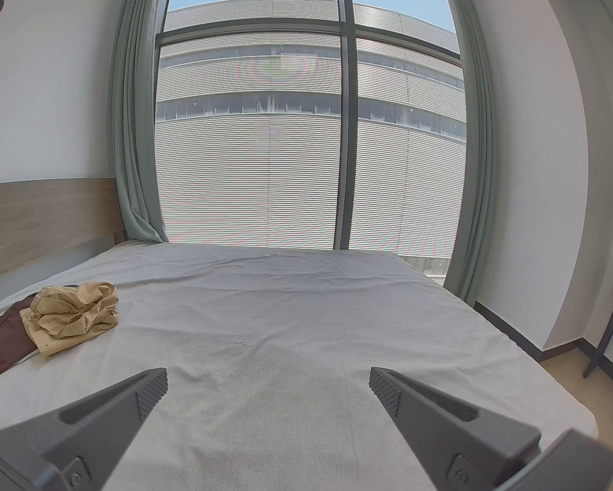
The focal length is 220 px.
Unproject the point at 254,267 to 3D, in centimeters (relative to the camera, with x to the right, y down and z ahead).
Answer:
(-24.5, 10.5, 102.9)

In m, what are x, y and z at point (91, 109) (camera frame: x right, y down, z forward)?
(-1.364, -0.956, 0.888)

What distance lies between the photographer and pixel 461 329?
61.8 centimetres

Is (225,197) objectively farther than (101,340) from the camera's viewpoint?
Yes

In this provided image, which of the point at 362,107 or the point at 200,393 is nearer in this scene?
the point at 200,393

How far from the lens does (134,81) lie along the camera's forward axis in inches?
39.88

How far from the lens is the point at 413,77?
4.413ft

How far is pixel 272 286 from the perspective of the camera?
840mm

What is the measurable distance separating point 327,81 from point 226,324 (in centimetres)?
166.6

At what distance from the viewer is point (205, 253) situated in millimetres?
1182

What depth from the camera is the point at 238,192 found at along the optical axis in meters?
1.454

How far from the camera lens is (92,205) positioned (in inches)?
37.97

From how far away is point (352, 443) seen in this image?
27.0cm

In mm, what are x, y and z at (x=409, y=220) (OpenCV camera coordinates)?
(747, -187, 1554)

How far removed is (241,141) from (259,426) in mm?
1537

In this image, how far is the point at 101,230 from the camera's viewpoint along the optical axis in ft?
3.458

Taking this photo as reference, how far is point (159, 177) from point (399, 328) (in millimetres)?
1668

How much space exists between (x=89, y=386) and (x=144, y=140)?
58.25 inches

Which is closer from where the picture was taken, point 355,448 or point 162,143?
point 355,448

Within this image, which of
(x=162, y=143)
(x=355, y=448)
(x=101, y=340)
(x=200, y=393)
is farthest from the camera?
(x=162, y=143)

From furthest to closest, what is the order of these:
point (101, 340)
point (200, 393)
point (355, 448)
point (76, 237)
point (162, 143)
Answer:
point (162, 143) > point (76, 237) > point (101, 340) > point (200, 393) > point (355, 448)

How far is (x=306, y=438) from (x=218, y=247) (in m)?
1.249

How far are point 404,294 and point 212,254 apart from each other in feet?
3.266
